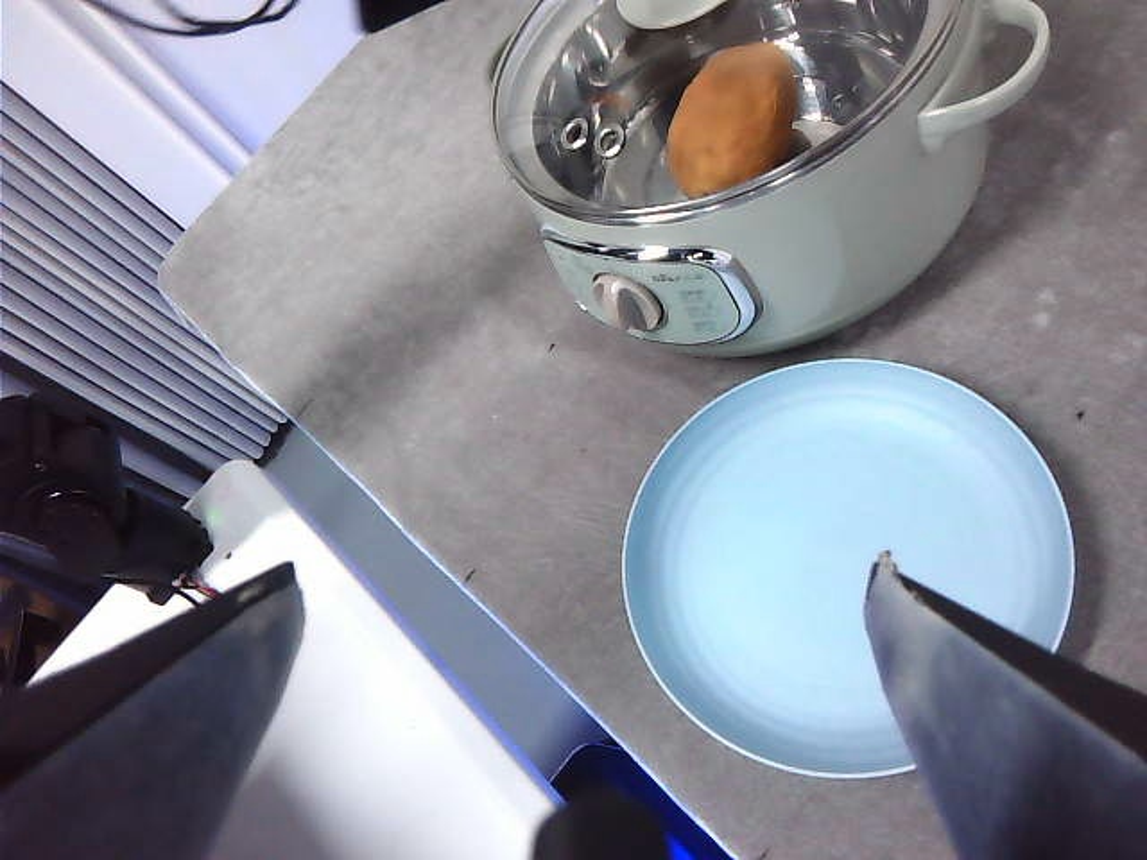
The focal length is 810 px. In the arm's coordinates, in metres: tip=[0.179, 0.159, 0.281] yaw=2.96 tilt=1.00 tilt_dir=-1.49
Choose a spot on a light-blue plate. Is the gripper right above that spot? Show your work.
Light-blue plate: pixel (827, 464)
Where the gripper would land: (817, 818)
Offset right in the image ≈ 0.031 m
Offset up in the image ≈ 0.160 m
Image right, in the arm's axes = (cos(yaw), sin(yaw)) = (cos(2.96), sin(2.96)) = (-0.984, 0.181)
Image up, in the arm's axes = (-sin(yaw), cos(yaw)) = (-0.181, -0.984)
Move = offset right * image right + offset up * image up = 0.031 * (-0.984, 0.181) + 0.160 * (-0.181, -0.984) = (-0.059, -0.152) m
Goal = tip + move = (0.179, 0.159) + (-0.059, -0.152) = (0.120, 0.007) m
Length of the move = sqrt((-0.059)^2 + (-0.152)^2) = 0.163 m
Lined up (within 0.02 m)? 0.163 >= 0.02, so no
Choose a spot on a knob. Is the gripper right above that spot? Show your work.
Knob: pixel (631, 309)
Where the gripper would land: (817, 818)
Offset right in the image ≈ -0.048 m
Offset up in the image ≈ 0.226 m
Image right, in the arm's axes = (cos(yaw), sin(yaw)) = (cos(2.96), sin(2.96)) = (-0.984, 0.181)
Image up, in the arm's axes = (-sin(yaw), cos(yaw)) = (-0.181, -0.984)
Move = offset right * image right + offset up * image up = -0.048 * (-0.984, 0.181) + 0.226 * (-0.181, -0.984) = (0.006, -0.231) m
Goal = tip + move = (0.179, 0.159) + (0.006, -0.231) = (0.185, -0.072) m
Length of the move = sqrt(0.006^2 + (-0.231)^2) = 0.231 m
Lined up (within 0.02 m)? 0.231 >= 0.02, so no
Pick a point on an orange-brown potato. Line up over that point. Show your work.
Orange-brown potato: pixel (730, 129)
Where the gripper would land: (817, 818)
Offset right in the image ≈ 0.017 m (measured in the arm's xy plane; from this camera angle, the point appears left of the landing spot)
Offset up in the image ≈ 0.308 m
Image right, in the arm's axes = (cos(yaw), sin(yaw)) = (cos(2.96), sin(2.96)) = (-0.984, 0.181)
Image up, in the arm's axes = (-sin(yaw), cos(yaw)) = (-0.181, -0.984)
Move = offset right * image right + offset up * image up = 0.017 * (-0.984, 0.181) + 0.308 * (-0.181, -0.984) = (-0.072, -0.300) m
Goal = tip + move = (0.179, 0.159) + (-0.072, -0.300) = (0.107, -0.141) m
Length of the move = sqrt((-0.072)^2 + (-0.300)^2) = 0.309 m
Lined up before the move (within 0.02 m)? 0.309 >= 0.02, so no
